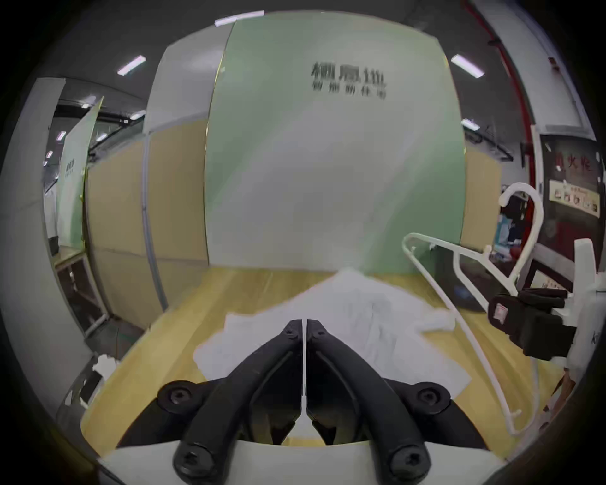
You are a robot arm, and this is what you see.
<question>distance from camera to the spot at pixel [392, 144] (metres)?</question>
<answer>0.561 metres</answer>
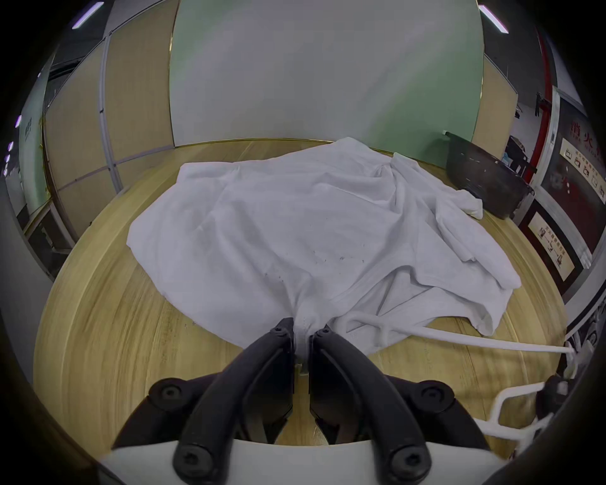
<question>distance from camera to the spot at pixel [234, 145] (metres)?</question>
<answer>0.439 metres</answer>
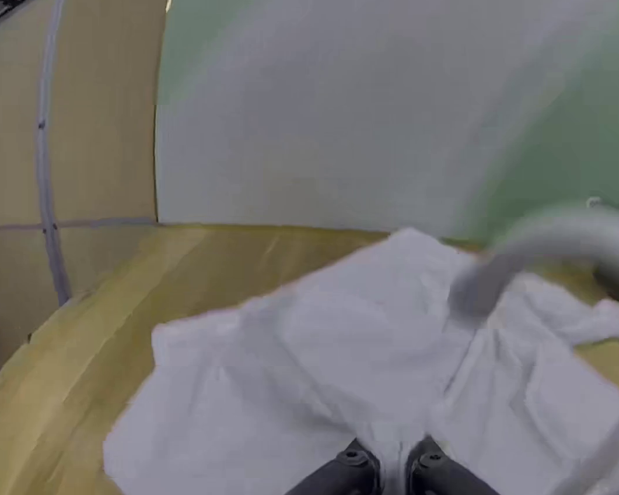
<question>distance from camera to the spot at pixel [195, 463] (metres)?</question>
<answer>0.197 metres</answer>
